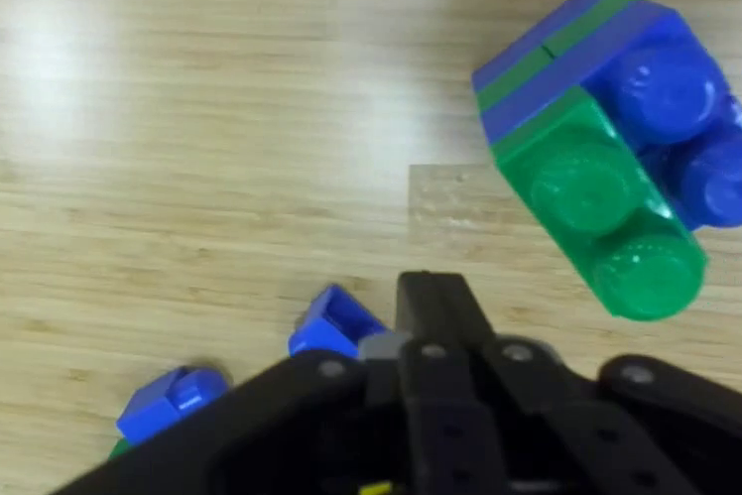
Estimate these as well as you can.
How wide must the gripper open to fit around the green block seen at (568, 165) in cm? The green block seen at (568, 165) is approximately 3.0 centimeters in width.
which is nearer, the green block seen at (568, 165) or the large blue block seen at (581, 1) When the green block seen at (568, 165) and the large blue block seen at (581, 1) are compared by distance to the camera, the closer is the green block.
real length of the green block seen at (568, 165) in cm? Physically, the green block seen at (568, 165) is about 6.6 centimeters in length.
